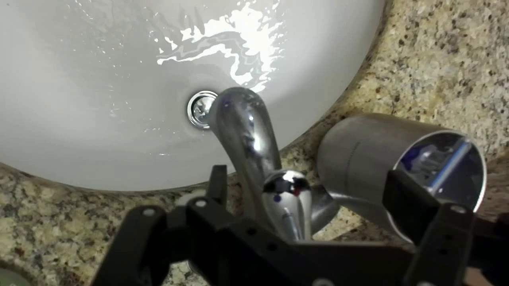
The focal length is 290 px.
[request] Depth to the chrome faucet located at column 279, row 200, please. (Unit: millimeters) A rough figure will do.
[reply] About 149 mm.
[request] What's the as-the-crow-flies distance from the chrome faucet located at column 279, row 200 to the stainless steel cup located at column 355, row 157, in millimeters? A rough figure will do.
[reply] Around 91 mm.
